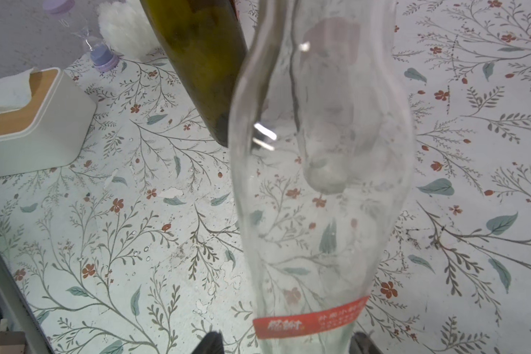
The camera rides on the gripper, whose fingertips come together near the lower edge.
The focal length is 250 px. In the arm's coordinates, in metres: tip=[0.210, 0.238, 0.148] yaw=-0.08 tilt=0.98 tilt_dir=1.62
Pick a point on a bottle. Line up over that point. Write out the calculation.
Bottle: at (194, 22)
Going straight down, the gripper lands at: (316, 351)
Error right in the picture ≈ -0.076 m
Error up in the picture ≈ 0.219 m
Picture right, in the arm's axes = (cos(yaw), sin(yaw)) = (cos(-0.08), sin(-0.08)) = (0.997, -0.080)
Picture up, in the arm's axes = (-sin(yaw), cos(yaw)) = (0.080, 0.997)
Move = error right × picture right + error up × picture up = -0.076 × (0.997, -0.080) + 0.219 × (0.080, 0.997) = (-0.058, 0.224) m
Target = tip + move = (0.210, 0.238) + (-0.058, 0.224) = (0.152, 0.462) m
Length of the move = √((-0.058)² + 0.224²) = 0.231 m
Lined up to begin with (within 0.02 m)? 0.231 ≥ 0.02, so no
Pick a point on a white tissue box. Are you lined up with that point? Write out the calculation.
White tissue box: at (31, 138)
Going straight down, the gripper lands at: (316, 351)
Error right in the picture ≈ -0.350 m
Error up in the picture ≈ 0.221 m
Picture right, in the arm's axes = (cos(yaw), sin(yaw)) = (cos(-0.08), sin(-0.08)) = (0.997, -0.080)
Picture up, in the arm's axes = (-sin(yaw), cos(yaw)) = (0.080, 0.997)
Move = error right × picture right + error up × picture up = -0.350 × (0.997, -0.080) + 0.221 × (0.080, 0.997) = (-0.331, 0.248) m
Target = tip + move = (0.210, 0.238) + (-0.331, 0.248) = (-0.121, 0.486) m
Length of the move = √((-0.331)² + 0.248²) = 0.414 m
Lined up (within 0.02 m)? 0.414 ≥ 0.02, so no
